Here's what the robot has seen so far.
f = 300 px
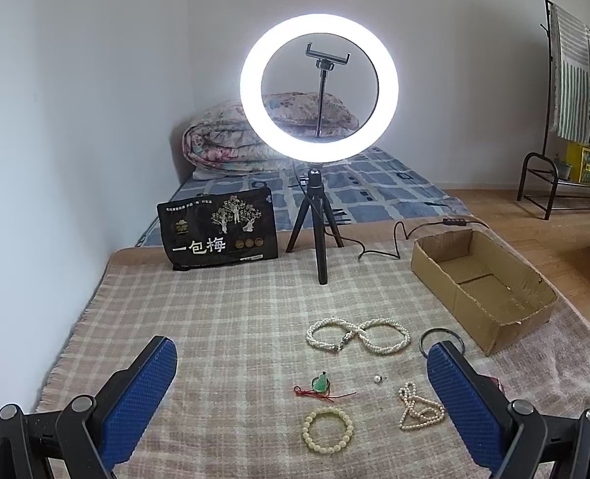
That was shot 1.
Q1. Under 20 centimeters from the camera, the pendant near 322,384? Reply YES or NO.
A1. NO

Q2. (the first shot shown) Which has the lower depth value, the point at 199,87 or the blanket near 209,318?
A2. Closer: the blanket near 209,318

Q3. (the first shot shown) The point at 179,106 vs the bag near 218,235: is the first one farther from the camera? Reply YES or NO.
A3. YES

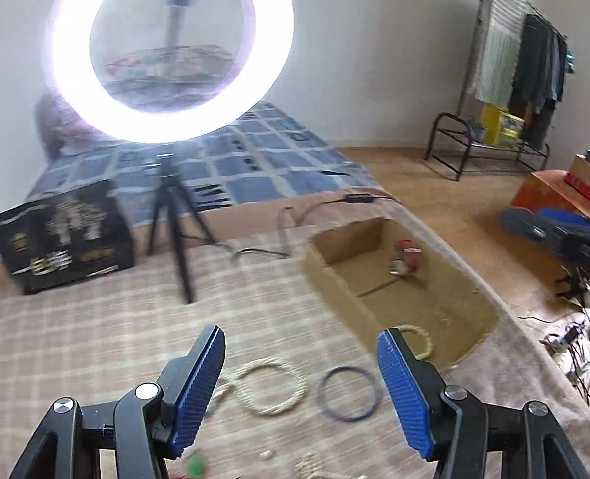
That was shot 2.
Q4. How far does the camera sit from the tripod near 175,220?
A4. I'd say 37.8 centimeters.

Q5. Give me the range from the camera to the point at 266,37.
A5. Close to 27.5 centimeters.

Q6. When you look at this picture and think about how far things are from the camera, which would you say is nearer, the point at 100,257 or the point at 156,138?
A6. The point at 156,138, it seems.

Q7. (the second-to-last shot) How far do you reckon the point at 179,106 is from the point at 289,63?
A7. roughly 66.1 centimeters

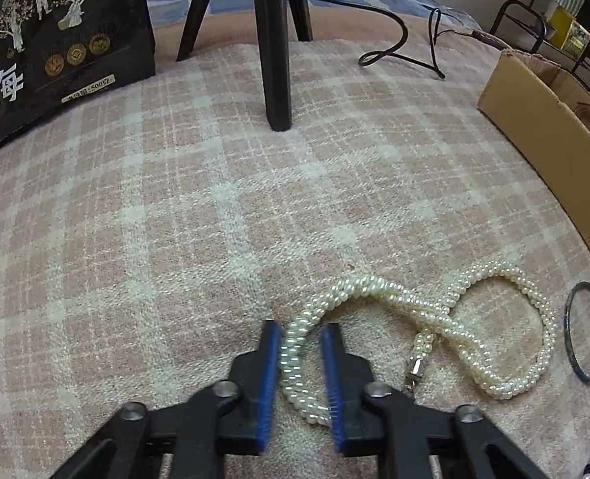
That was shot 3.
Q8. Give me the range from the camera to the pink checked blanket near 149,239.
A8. About 13.0 centimeters.

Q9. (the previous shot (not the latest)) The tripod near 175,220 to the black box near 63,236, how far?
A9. Looks like 19.2 centimeters.

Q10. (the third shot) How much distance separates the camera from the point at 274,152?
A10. Close to 16.1 centimeters.

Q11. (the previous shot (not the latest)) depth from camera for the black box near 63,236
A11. Roughly 35.6 centimeters.

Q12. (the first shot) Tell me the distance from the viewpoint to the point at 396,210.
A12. Depth: 85.5 centimeters.

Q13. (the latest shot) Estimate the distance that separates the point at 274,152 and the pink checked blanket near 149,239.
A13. I'd say 7.9 centimeters.

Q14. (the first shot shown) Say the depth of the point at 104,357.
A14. The depth is 38.9 centimeters.

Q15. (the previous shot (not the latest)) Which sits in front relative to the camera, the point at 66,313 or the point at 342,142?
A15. The point at 66,313, by the look of it.

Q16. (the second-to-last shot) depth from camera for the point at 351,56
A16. Its depth is about 154.3 centimeters.

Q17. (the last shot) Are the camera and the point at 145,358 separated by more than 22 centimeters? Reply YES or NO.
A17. NO

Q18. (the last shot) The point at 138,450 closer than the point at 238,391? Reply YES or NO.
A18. YES

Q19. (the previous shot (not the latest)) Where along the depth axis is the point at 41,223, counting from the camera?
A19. Roughly 33.2 centimeters.

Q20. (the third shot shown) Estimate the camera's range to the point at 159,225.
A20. 13.4 centimeters, roughly.

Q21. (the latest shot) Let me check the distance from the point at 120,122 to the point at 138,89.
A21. They're about 4.0 centimeters apart.

